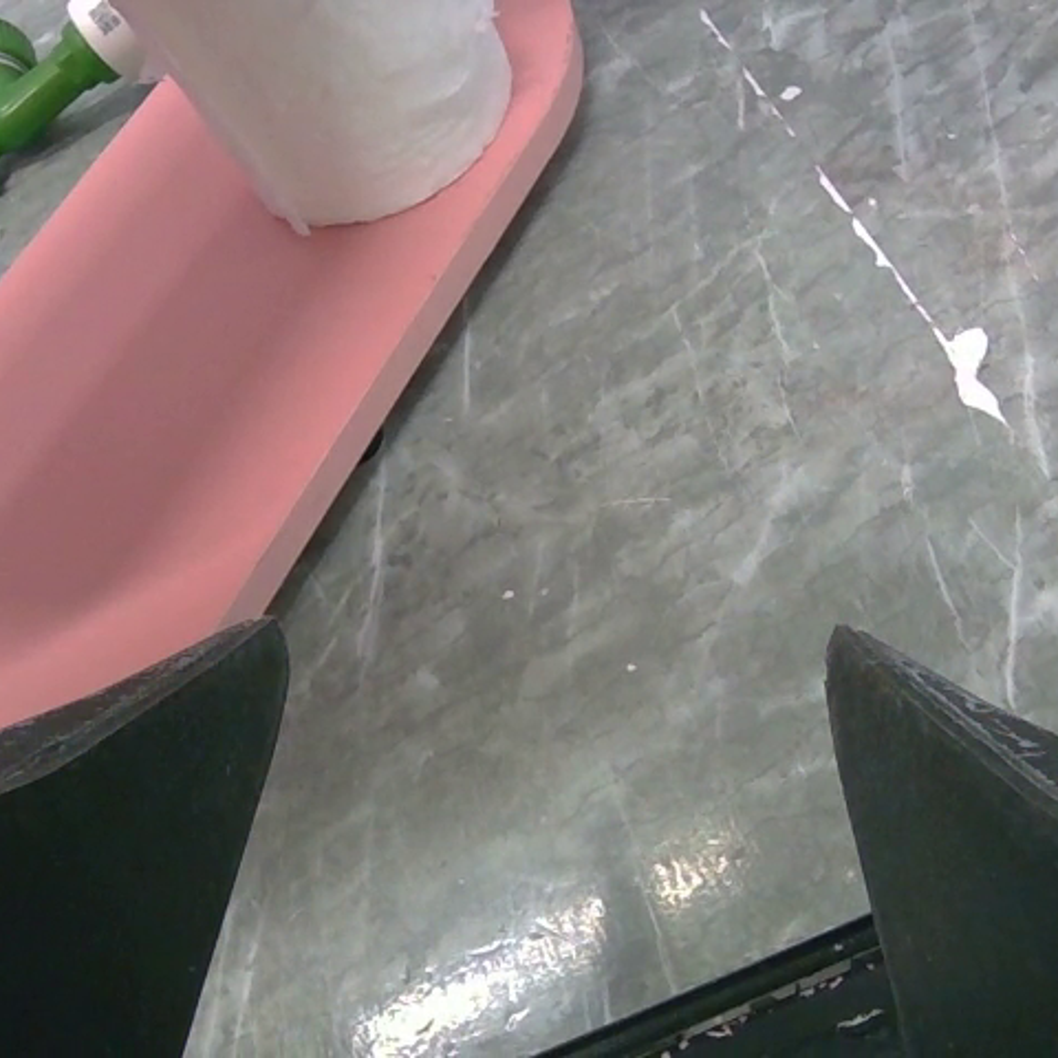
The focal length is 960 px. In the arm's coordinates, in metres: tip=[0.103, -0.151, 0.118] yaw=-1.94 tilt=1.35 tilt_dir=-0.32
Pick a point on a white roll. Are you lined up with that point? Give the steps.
White roll: at (344, 100)
Going straight down, the gripper lands at: (654, 791)
Error right in the image ~ -0.078 m
Error up in the image ~ 0.191 m
Image right, in the arm's axes = (cos(yaw), sin(yaw)) = (cos(-1.94), sin(-1.94)) = (-0.361, -0.933)
Image up, in the arm's axes = (-sin(yaw), cos(yaw)) = (0.933, -0.361)
Move = error right * image right + error up * image up = -0.078 * (-0.361, -0.933) + 0.191 * (0.933, -0.361) = (0.206, 0.004) m
Target = tip + move = (0.103, -0.151) + (0.206, 0.004) = (0.309, -0.147) m
Length of the move = sqrt(0.206**2 + 0.004**2) = 0.206 m
Lined up (within 0.02 m)? 0.206 >= 0.02, so no
